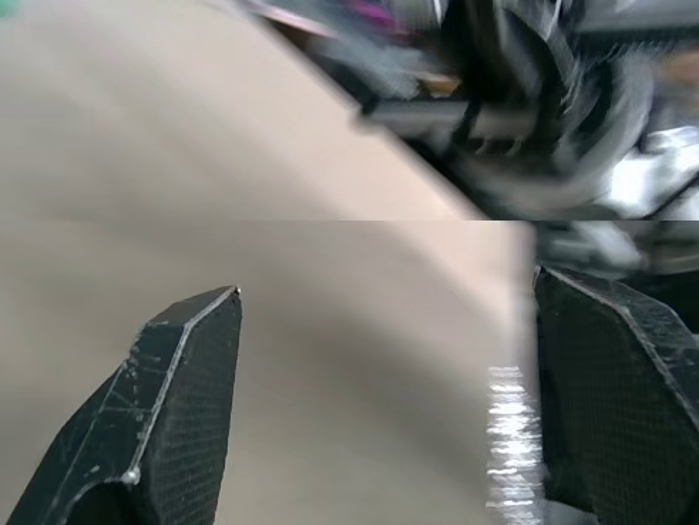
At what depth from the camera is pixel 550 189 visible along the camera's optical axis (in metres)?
0.186

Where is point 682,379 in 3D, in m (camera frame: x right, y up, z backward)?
(0.038, -0.013, -0.065)

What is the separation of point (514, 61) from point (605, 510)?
97mm

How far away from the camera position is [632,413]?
7.1cm

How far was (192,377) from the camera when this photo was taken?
0.073 m

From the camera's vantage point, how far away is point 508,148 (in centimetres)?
16.1

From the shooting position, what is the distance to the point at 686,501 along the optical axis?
0.061 metres

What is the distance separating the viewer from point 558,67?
13.6 cm

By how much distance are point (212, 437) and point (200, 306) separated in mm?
19

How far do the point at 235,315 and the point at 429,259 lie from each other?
31.1cm

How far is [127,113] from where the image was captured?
281 mm

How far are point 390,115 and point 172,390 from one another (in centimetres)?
11.9

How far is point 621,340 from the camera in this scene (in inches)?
2.89

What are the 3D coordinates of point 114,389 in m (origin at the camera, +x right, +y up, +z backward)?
(-0.028, -0.015, -0.066)

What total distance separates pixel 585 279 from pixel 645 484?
0.032 metres

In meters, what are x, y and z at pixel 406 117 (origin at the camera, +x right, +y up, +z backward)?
(0.016, 0.042, -0.162)

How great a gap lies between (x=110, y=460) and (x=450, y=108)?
125 mm

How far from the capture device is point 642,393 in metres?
0.069
